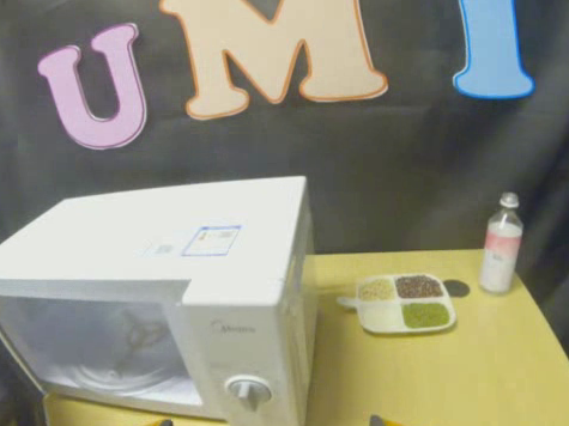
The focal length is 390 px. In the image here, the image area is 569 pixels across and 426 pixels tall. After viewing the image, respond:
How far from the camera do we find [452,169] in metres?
0.68

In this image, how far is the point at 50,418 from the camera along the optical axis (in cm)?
41.0

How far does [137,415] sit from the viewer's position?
42.5 cm

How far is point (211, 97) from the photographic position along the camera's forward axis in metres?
0.69

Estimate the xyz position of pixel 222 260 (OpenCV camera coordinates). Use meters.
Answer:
(-0.055, 0.047, 0.332)

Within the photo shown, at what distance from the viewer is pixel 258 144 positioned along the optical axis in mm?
719

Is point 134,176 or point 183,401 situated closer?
point 183,401

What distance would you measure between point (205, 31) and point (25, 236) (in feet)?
1.65

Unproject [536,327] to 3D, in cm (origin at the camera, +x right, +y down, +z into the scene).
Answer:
(40.8, 18.8, 49.3)

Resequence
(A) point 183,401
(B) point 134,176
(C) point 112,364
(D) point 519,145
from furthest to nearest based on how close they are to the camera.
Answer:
(B) point 134,176 > (D) point 519,145 > (C) point 112,364 > (A) point 183,401

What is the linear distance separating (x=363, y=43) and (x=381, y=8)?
86 mm

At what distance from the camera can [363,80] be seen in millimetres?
637

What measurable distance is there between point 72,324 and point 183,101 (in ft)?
1.67

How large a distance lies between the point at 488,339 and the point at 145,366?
509mm

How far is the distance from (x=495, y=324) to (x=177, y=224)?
1.652 ft

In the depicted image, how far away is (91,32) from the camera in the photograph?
2.120 feet

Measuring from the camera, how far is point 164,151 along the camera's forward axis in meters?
0.75

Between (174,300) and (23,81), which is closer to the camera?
(174,300)

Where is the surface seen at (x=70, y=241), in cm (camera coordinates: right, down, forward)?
(-26.6, 3.2, 42.4)

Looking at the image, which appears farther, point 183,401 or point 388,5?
point 388,5

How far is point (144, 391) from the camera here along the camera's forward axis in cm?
41.8

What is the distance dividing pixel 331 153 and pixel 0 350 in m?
0.66

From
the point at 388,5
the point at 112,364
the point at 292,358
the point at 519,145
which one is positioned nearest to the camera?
the point at 292,358
